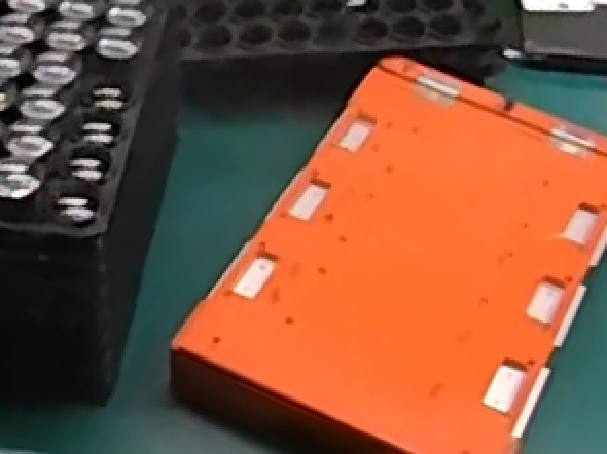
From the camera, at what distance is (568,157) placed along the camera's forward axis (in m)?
0.648

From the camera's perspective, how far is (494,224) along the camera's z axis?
61.2 cm

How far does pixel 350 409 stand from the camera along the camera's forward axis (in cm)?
53.9

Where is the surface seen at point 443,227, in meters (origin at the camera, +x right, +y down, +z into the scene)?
(0.074, 0.000, 0.607)

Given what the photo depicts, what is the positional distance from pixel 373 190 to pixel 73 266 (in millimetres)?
174

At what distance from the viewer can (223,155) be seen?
26.35 inches

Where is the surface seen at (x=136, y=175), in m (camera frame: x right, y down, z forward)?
(-0.090, -0.028, 0.631)

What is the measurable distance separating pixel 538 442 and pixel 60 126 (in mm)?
295

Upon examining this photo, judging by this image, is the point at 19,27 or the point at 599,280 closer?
the point at 19,27

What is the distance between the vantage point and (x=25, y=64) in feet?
1.736

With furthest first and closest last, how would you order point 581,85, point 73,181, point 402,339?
point 581,85 → point 402,339 → point 73,181

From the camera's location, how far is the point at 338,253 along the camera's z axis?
0.590 meters

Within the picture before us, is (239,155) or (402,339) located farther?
(239,155)

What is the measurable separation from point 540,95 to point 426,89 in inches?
3.97

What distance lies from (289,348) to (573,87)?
0.301 meters

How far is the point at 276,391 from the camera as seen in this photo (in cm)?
54.2

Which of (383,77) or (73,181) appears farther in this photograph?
(383,77)

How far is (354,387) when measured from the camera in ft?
1.790

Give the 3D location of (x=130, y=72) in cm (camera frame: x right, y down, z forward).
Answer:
(-8.1, -7.3, 55.0)

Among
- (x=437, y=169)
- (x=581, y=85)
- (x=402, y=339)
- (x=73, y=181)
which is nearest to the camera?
(x=73, y=181)

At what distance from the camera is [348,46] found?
2.242 feet

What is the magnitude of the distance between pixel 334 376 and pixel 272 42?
228 mm

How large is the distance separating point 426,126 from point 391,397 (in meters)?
0.178
